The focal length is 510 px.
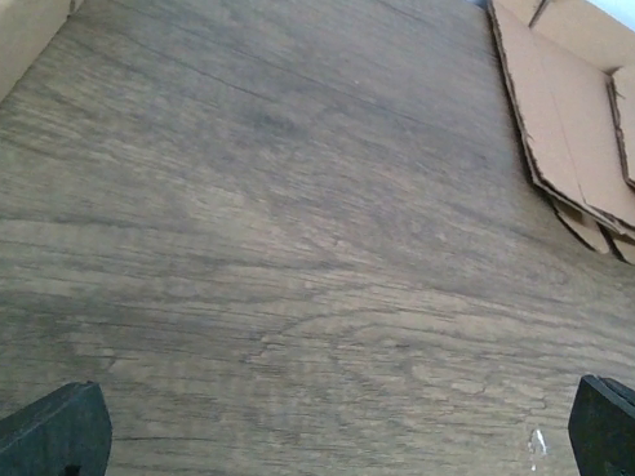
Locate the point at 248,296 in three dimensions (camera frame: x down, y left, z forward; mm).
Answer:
(26, 31, 229)

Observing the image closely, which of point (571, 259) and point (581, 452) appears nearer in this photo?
point (581, 452)

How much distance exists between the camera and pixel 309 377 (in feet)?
0.733

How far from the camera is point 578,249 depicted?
0.377 meters

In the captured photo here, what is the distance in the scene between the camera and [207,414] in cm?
19.6

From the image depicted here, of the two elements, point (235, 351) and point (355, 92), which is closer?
point (235, 351)

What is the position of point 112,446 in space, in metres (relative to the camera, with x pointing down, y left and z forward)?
(0.072, 0.070, 0.177)

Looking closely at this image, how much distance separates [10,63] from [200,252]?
109 mm

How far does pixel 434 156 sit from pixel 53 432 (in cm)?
30.9

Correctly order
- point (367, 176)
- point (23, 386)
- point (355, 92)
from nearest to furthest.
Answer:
1. point (23, 386)
2. point (367, 176)
3. point (355, 92)

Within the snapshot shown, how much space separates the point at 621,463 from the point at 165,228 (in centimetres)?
19.2

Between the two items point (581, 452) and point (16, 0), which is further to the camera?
point (16, 0)

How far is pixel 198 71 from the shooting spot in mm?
284

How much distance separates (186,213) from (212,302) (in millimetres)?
45

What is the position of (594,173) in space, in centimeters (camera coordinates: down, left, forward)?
(-5.7, -24.4, 43.3)

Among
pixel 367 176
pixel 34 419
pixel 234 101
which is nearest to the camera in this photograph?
pixel 34 419

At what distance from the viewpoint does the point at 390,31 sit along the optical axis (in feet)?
1.339

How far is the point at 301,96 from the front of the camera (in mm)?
315

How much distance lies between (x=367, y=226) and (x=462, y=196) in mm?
94

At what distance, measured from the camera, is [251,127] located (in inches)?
11.09

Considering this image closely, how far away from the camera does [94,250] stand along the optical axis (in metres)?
0.207

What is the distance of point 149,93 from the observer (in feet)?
0.854

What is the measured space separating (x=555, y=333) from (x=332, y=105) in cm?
20.4
